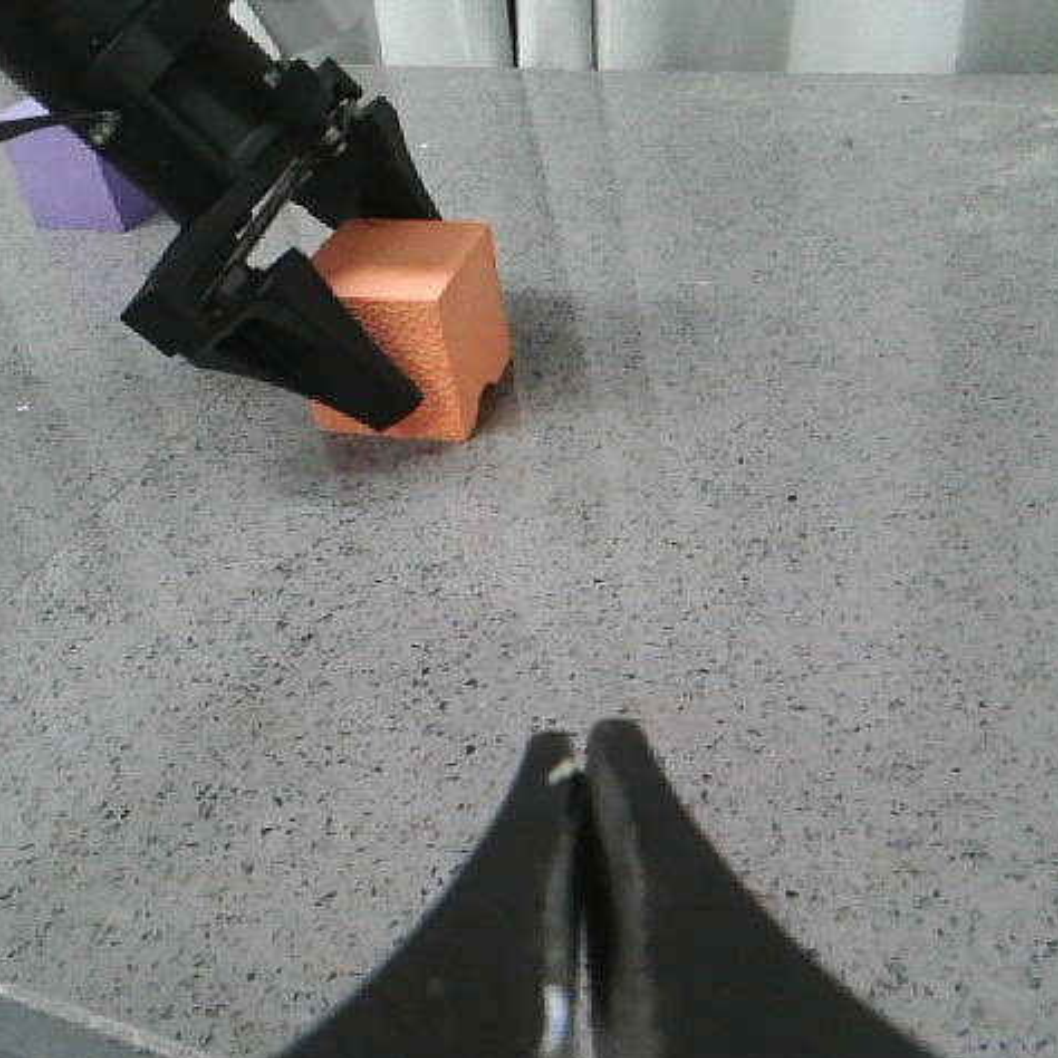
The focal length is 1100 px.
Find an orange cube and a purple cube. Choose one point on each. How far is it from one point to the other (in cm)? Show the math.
Orange cube: pixel (420, 284), depth ≈ 37.9 cm
Purple cube: pixel (74, 190), depth ≈ 57.9 cm
Offset across the image ≈ 22.7 cm
Depth offset = 57.9 − 37.9 = 20.0 cm
Straight-line distance = √(offset across the image² + depth offset²) = √(22.7² + 20.0²) = 30.3 cm
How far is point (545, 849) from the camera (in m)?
0.09
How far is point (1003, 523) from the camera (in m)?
0.34
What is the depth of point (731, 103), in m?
0.66
